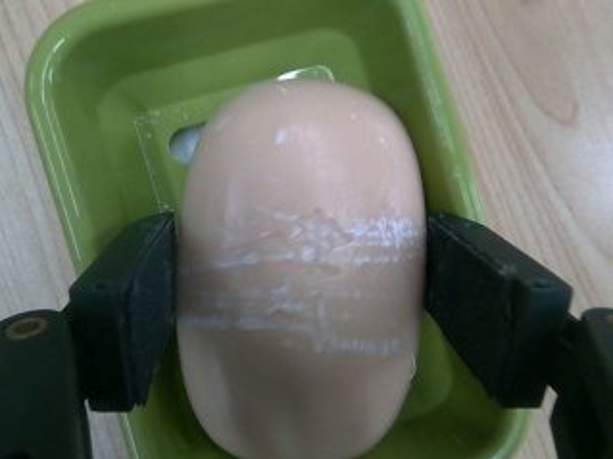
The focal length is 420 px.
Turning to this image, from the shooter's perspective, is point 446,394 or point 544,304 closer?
point 544,304

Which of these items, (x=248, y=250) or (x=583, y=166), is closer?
(x=248, y=250)

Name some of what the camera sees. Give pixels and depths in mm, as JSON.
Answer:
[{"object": "green soap dish", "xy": [81, 77], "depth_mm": 94}, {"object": "pale pink soap bar", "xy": [304, 267], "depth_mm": 78}]

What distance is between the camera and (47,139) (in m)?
0.09

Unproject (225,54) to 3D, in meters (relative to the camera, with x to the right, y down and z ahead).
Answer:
(-0.023, -0.049, 0.115)

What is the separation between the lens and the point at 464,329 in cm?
8.2

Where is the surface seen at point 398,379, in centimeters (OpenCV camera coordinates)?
(1.8, 3.0, 8.6)

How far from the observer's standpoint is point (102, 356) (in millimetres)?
64

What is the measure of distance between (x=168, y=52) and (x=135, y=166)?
3.1cm

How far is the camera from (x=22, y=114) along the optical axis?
0.12 meters

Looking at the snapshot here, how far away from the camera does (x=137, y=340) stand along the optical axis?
0.07m

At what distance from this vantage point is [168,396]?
8.8cm

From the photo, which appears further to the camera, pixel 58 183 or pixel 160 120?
pixel 160 120

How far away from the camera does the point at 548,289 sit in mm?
68

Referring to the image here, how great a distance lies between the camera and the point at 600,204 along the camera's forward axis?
0.14m

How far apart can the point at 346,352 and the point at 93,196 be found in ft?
0.21

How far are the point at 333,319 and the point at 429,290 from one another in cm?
2.5

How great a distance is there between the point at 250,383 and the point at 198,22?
0.09m
